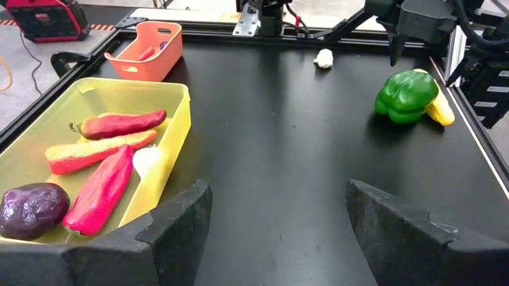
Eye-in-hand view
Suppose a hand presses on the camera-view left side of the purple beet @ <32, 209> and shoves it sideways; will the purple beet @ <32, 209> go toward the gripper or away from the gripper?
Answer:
Toward the gripper
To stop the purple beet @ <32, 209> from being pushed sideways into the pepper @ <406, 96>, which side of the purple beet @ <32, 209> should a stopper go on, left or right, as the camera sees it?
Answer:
Right
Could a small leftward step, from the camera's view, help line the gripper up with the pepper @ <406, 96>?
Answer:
No
